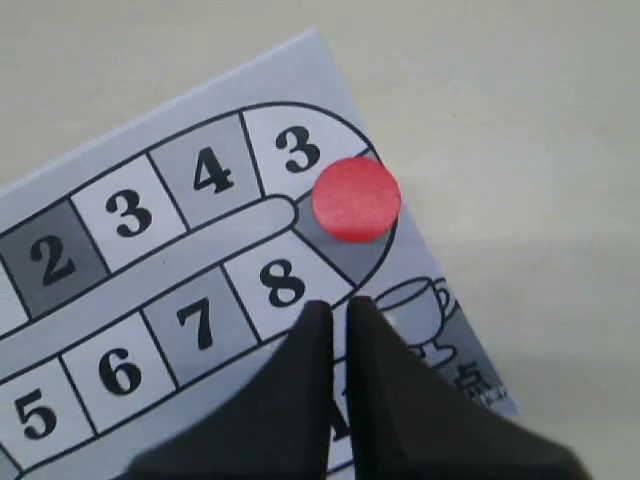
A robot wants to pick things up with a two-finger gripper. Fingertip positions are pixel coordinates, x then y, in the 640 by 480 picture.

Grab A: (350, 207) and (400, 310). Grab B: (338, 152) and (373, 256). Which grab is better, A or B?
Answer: B

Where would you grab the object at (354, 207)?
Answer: [[293, 199], [417, 212]]

